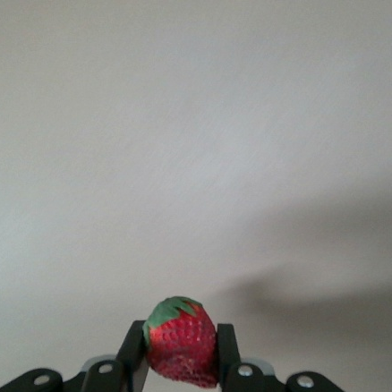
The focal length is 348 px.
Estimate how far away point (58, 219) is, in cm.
26.4
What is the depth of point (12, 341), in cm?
29.0
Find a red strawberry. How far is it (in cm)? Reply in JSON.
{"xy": [181, 341], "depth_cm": 13.9}
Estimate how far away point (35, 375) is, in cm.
10.7
